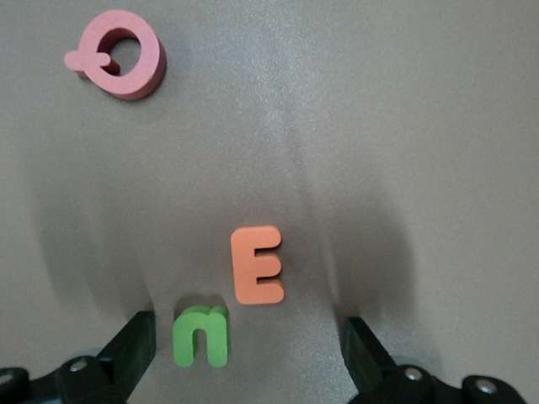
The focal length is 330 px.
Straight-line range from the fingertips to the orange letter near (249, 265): 48 millimetres.
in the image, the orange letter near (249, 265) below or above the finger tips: Above.
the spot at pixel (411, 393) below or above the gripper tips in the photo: Below.
